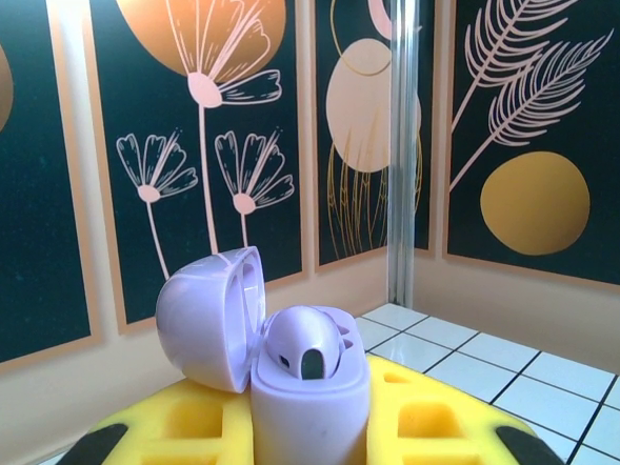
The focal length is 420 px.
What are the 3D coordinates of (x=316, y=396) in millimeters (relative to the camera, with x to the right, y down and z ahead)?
(1, 24, 62)

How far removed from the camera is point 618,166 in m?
0.62

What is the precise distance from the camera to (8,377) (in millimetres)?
448

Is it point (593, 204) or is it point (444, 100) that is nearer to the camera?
point (593, 204)

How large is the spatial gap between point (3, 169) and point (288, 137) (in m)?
0.39

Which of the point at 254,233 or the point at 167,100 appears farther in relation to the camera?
the point at 254,233

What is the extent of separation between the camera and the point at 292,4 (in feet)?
2.11

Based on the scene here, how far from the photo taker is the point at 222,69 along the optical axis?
577 mm

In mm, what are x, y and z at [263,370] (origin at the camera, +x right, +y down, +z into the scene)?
(-8, 23, 68)

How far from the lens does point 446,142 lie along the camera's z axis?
811 millimetres

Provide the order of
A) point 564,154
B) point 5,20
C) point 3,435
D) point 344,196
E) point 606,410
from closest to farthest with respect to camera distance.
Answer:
point 5,20 → point 3,435 → point 606,410 → point 564,154 → point 344,196

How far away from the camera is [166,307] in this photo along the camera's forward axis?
6.9cm

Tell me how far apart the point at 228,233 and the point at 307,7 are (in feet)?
1.27

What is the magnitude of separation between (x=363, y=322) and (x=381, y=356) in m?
0.13

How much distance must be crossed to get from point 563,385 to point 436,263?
343mm

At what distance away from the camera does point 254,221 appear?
652 millimetres

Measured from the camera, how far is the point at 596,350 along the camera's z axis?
67.9 centimetres

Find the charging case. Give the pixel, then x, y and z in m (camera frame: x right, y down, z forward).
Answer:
(310, 388), at (0.000, 0.024, 0.063)
